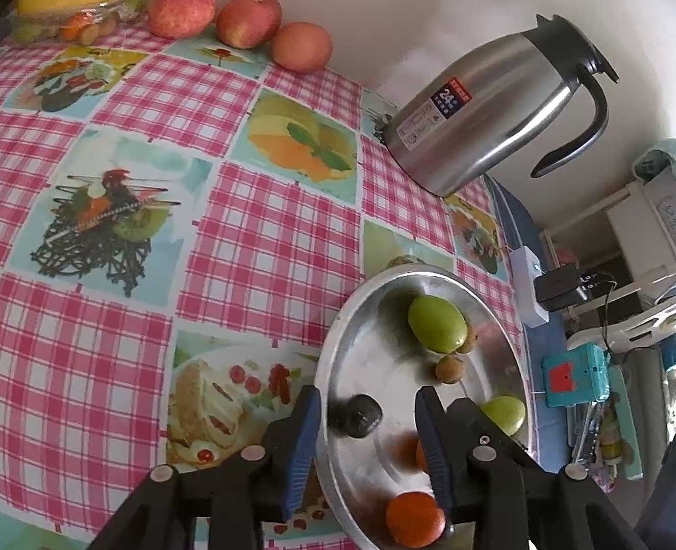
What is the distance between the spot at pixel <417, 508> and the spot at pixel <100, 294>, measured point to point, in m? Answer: 0.212 m
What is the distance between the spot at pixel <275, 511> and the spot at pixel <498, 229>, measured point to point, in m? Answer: 0.453 m
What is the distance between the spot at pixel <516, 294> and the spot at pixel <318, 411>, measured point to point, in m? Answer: 0.362 m
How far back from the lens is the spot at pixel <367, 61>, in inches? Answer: 13.9 in
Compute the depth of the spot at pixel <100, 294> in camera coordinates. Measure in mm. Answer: 132 mm
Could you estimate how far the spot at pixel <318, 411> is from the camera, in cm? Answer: 10.7 cm
